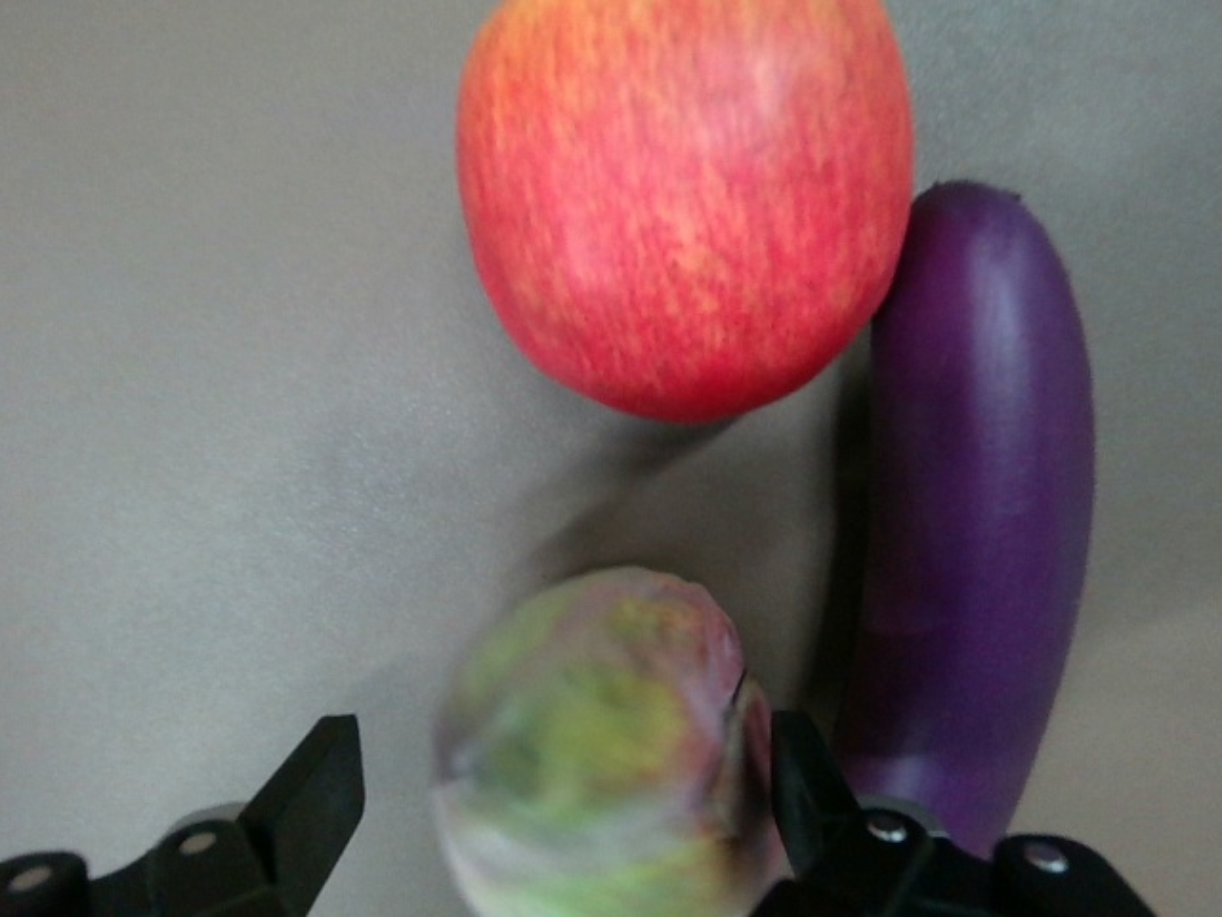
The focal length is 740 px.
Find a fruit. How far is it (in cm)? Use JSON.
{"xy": [684, 170], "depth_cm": 9.0}
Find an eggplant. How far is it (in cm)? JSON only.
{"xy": [982, 415], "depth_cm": 12.4}
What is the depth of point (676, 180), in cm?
9.0
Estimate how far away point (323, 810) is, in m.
0.131
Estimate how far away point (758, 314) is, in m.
0.097
